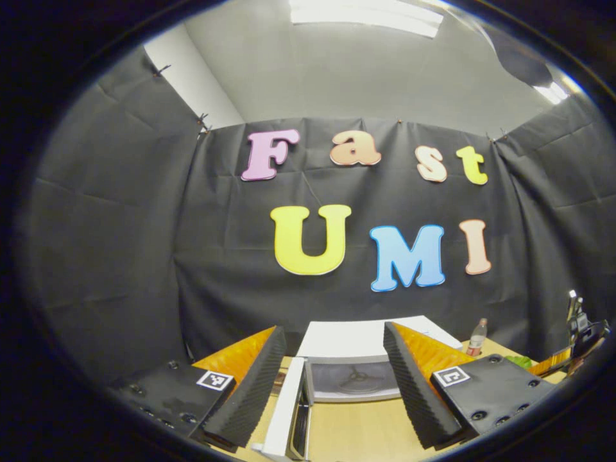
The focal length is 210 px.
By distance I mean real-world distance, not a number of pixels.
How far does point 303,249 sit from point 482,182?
1.104 m

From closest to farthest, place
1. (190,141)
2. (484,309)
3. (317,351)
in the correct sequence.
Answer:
(317,351)
(484,309)
(190,141)

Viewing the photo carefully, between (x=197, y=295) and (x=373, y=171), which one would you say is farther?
(x=373, y=171)

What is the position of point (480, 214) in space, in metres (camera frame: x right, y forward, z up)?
(0.904, 0.800, 0.106)

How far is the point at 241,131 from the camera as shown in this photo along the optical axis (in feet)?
3.464

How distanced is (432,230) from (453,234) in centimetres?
12.9

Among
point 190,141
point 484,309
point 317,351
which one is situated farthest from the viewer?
point 190,141

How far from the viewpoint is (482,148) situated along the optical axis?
2.940 ft

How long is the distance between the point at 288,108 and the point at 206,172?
1857 mm

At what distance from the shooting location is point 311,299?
31.30 inches

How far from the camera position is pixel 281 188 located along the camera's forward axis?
3.094 ft

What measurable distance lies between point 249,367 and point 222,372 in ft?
0.052

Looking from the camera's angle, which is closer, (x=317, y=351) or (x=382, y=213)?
(x=317, y=351)

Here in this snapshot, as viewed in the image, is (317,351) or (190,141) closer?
(317,351)

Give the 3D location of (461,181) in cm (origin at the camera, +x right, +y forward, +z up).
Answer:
(82.4, 86.0, 31.9)

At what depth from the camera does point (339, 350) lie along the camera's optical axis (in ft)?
1.413

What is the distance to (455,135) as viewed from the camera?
94.3 centimetres

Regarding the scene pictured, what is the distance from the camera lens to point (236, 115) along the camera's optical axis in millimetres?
2198

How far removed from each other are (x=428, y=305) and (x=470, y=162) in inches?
38.54

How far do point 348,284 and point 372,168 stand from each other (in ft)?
2.081

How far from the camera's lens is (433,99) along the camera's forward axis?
1.537 meters

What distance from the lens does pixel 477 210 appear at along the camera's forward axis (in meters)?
0.809

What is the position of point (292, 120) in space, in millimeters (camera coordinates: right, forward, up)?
(-109, 1063, 750)
